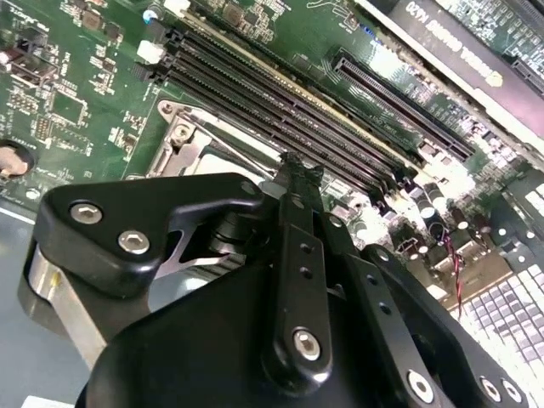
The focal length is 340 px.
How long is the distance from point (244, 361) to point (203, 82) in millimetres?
139

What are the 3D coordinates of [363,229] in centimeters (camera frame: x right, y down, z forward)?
(5.9, 1.7, 21.5)

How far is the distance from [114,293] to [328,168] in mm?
144

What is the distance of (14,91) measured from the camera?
0.172 meters

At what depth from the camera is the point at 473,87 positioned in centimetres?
9.4

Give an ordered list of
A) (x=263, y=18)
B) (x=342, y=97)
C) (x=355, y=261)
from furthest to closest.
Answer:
(x=342, y=97) > (x=263, y=18) > (x=355, y=261)

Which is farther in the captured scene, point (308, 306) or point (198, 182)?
point (198, 182)

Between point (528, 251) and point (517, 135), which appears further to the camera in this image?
point (528, 251)

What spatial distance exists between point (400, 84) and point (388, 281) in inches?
4.07

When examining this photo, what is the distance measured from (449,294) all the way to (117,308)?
0.215 meters

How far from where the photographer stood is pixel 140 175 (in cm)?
20.1

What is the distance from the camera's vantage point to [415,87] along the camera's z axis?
163mm

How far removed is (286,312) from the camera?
6.7 cm

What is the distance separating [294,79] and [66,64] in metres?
0.111

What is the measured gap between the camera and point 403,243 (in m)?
0.217

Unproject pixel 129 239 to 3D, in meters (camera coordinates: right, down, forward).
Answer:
(-0.030, 0.008, 0.072)

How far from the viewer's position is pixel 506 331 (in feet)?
0.606

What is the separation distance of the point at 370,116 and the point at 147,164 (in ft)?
0.419

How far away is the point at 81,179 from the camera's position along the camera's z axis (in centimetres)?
20.7

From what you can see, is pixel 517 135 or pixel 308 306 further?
pixel 517 135

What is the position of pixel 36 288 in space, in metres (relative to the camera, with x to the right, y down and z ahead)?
(-0.054, 0.020, 0.078)

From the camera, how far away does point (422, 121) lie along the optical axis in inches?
6.49

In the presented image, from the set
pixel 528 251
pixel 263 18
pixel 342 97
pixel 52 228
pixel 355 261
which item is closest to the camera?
pixel 52 228
